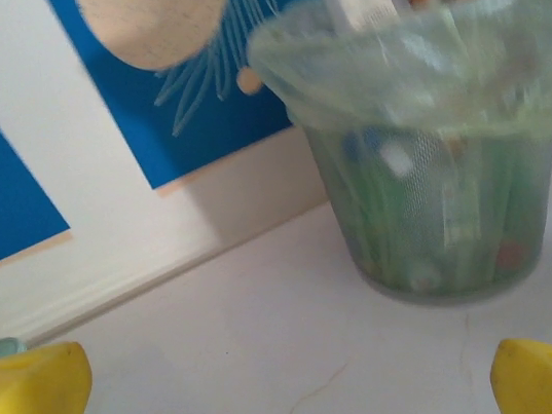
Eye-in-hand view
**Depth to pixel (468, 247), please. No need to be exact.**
I'd estimate 36 cm.

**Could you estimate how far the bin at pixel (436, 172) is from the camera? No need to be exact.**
31 cm or so.

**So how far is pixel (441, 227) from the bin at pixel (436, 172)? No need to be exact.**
Roughly 6 cm.

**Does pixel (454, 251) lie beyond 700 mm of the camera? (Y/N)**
N

